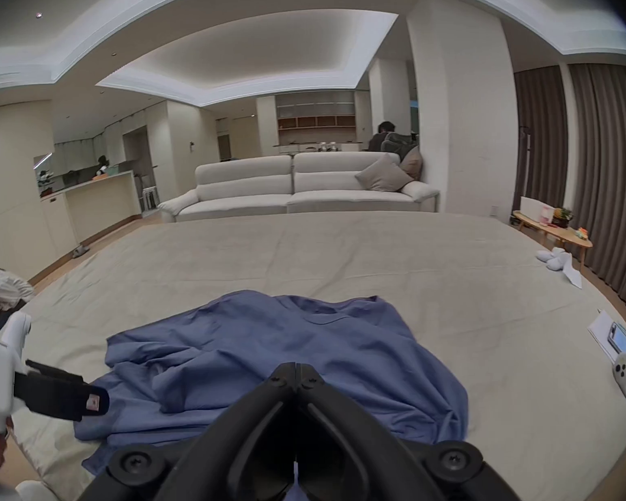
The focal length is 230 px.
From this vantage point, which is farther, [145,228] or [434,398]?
[145,228]

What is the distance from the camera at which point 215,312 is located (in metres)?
0.370

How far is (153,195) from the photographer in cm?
435.2

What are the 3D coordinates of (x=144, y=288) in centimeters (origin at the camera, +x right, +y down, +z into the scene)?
(-42.0, 8.8, 46.8)

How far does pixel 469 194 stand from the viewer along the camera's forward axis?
1651mm

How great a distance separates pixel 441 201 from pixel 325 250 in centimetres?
161.6

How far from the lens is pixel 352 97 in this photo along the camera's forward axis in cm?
497.4

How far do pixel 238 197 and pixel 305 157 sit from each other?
846 millimetres

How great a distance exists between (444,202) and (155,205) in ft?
17.936

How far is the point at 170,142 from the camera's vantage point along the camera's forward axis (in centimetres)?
391.6

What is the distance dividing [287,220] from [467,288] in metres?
0.698

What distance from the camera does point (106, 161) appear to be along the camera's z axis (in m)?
3.737

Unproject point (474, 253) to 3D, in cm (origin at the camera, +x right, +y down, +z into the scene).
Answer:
(48.5, -0.1, 58.9)

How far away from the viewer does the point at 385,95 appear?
3.052m

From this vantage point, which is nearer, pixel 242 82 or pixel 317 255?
pixel 317 255

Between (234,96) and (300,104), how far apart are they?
1.646 metres

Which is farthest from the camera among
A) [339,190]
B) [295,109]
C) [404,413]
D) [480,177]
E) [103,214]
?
[295,109]

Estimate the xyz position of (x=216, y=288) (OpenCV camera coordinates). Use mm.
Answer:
(-212, 81, 470)

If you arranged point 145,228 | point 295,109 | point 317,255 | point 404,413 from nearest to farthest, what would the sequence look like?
point 404,413
point 317,255
point 145,228
point 295,109

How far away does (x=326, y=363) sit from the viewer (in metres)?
0.250

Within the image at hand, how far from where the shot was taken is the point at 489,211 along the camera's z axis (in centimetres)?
168.9

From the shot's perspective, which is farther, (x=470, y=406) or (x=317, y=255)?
(x=317, y=255)

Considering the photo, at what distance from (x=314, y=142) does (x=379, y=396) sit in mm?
6000
